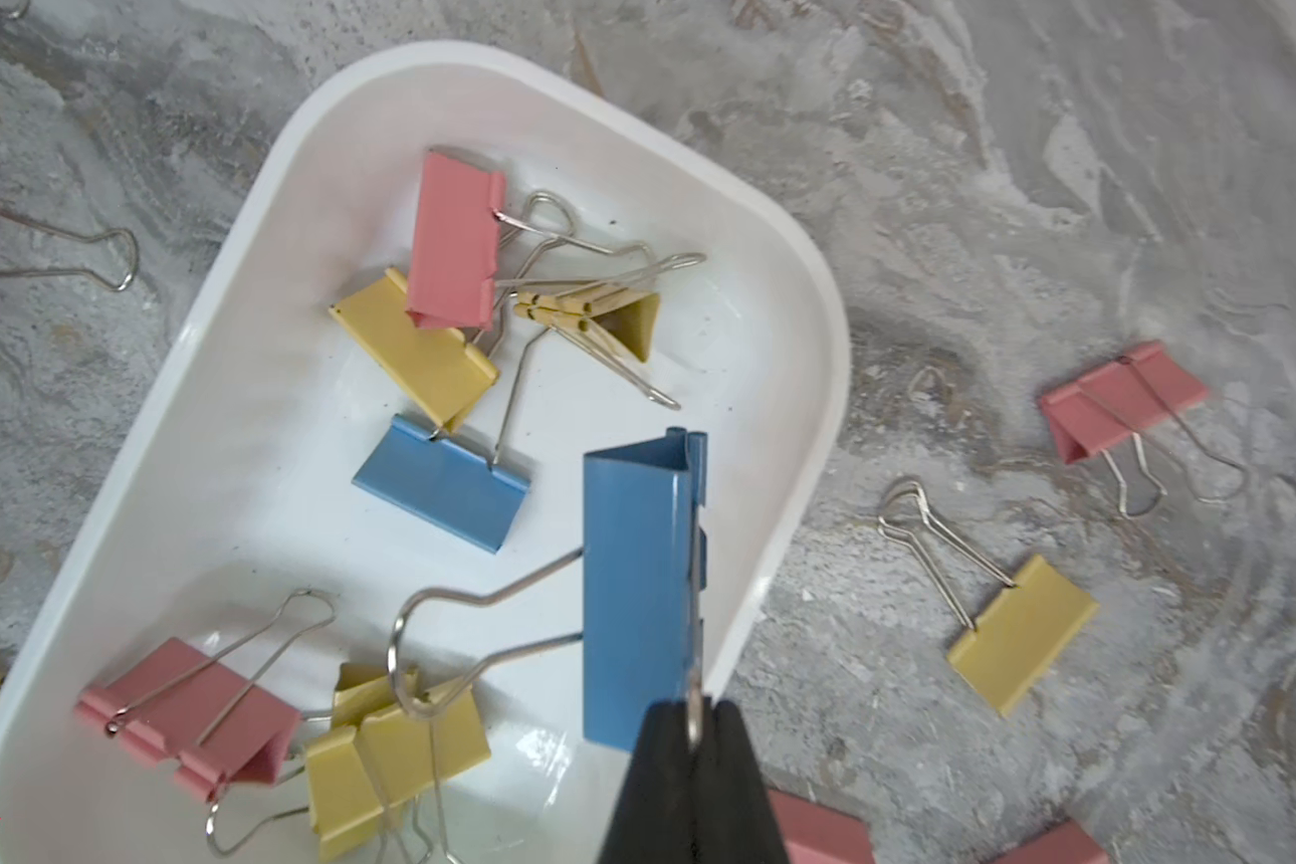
Which direction, right or left, would a robot push the shallow white plastic tray at (230, 516) to get it to the yellow clip at (445, 374)?
[A] right
[B] left
A
The blue clip at (425, 474) is the target. Which way does the shallow white plastic tray at (230, 516) have to move in the image to reach it, right or left?
[A] right
[B] left
A
If the shallow white plastic tray at (230, 516) were slid to the yellow clip at (445, 374), which way would it move in the image, down or up?
[A] down
[B] up
B
